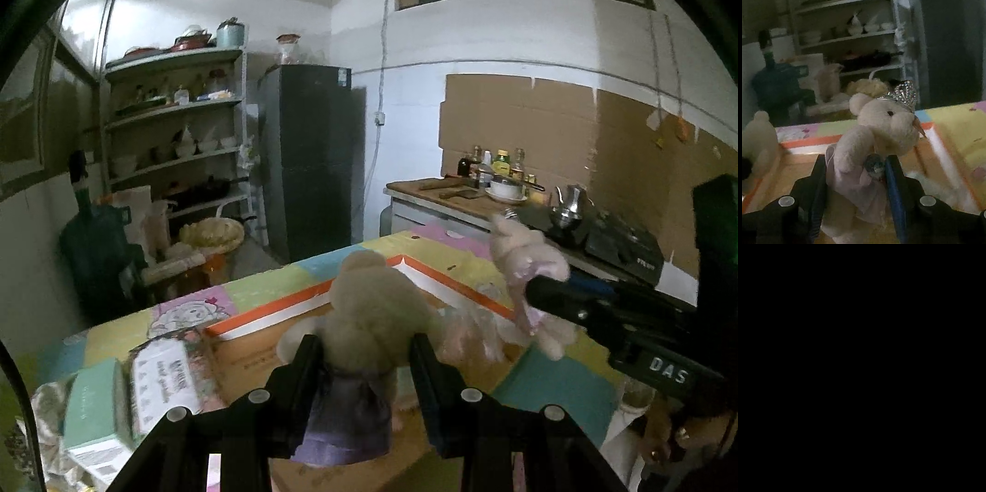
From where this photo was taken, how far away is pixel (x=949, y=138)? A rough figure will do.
37 centimetres

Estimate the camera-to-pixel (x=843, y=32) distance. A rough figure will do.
195 centimetres

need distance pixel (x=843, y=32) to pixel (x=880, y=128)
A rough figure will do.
203 centimetres

